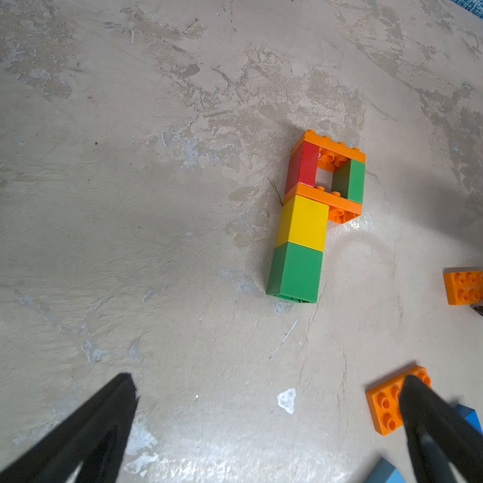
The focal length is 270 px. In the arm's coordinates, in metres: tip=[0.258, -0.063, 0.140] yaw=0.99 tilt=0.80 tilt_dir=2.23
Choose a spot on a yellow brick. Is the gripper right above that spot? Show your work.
Yellow brick: at (305, 214)
Where the gripper would land: (217, 350)
Offset right in the picture: about 0.061 m
Offset up in the picture: about 0.099 m
Picture right, in the arm's axes = (cos(yaw), sin(yaw)) = (cos(0.99), sin(0.99)) = (0.549, 0.836)
Picture up, in the arm's axes = (-sin(yaw), cos(yaw)) = (-0.836, 0.549)
Move = offset right * picture right + offset up * picture up = 0.061 * (0.549, 0.836) + 0.099 * (-0.836, 0.549) = (-0.049, 0.105) m
New position = tip + move = (0.258, -0.063) + (-0.049, 0.105) = (0.209, 0.042) m
Distance to move = sqrt((-0.049)^2 + 0.105^2) = 0.116 m
Lined up (within 0.02 m)? 0.116 >= 0.02, so no
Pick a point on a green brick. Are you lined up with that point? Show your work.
Green brick: at (297, 261)
Where the gripper would land: (217, 350)
Offset right in the picture: about 0.053 m
Offset up in the picture: about 0.063 m
Picture right, in the arm's axes = (cos(yaw), sin(yaw)) = (cos(0.99), sin(0.99)) = (0.549, 0.836)
Picture up, in the arm's axes = (-sin(yaw), cos(yaw)) = (-0.836, 0.549)
Move = offset right * picture right + offset up * picture up = 0.053 * (0.549, 0.836) + 0.063 * (-0.836, 0.549) = (-0.024, 0.079) m
New position = tip + move = (0.258, -0.063) + (-0.024, 0.079) = (0.234, 0.016) m
Distance to move = sqrt((-0.024)^2 + 0.079^2) = 0.083 m
Lined up (within 0.02 m)? 0.083 >= 0.02, so no
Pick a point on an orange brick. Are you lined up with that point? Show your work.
Orange brick: at (470, 286)
Where the gripper would land: (217, 350)
Offset right in the picture: about 0.261 m
Offset up in the picture: about 0.052 m
Picture right, in the arm's axes = (cos(yaw), sin(yaw)) = (cos(0.99), sin(0.99)) = (0.549, 0.836)
Picture up, in the arm's axes = (-sin(yaw), cos(yaw)) = (-0.836, 0.549)
Move = offset right * picture right + offset up * picture up = 0.261 * (0.549, 0.836) + 0.052 * (-0.836, 0.549) = (0.100, 0.247) m
New position = tip + move = (0.258, -0.063) + (0.100, 0.247) = (0.358, 0.184) m
Distance to move = sqrt(0.100^2 + 0.247^2) = 0.266 m
Lined up (within 0.02 m)? 0.266 >= 0.02, so no
